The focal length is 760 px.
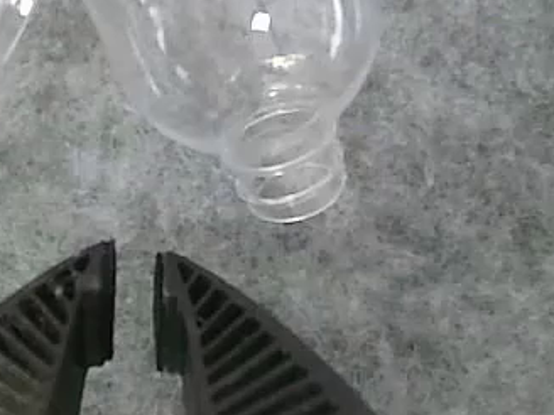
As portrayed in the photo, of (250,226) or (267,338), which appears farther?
(250,226)

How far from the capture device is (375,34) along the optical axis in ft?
0.532

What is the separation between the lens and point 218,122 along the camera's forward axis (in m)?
0.154

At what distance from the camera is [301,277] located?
0.156 m

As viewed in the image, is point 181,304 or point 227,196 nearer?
point 181,304

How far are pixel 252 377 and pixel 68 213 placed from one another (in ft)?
0.214

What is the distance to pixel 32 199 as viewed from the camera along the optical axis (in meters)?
0.150

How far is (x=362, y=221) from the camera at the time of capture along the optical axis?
159mm

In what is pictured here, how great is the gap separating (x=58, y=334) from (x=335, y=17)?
8.9 cm

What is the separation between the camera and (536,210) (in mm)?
164

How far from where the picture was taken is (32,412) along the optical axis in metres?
0.095

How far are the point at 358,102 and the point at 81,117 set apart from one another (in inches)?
2.28

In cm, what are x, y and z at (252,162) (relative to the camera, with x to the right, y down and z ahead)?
(-0.5, -0.9, 15.5)

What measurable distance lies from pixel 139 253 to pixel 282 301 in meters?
0.030

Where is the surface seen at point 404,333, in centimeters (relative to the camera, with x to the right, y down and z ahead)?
(2.5, 2.5, 15.8)

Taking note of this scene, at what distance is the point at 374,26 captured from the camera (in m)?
0.162

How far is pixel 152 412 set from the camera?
0.491 feet

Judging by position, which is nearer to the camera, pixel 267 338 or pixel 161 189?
pixel 267 338

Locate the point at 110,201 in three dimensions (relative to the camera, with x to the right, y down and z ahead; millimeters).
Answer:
(-34, -1, 152)

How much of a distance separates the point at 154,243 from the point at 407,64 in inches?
2.57

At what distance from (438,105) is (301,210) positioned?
37 millimetres
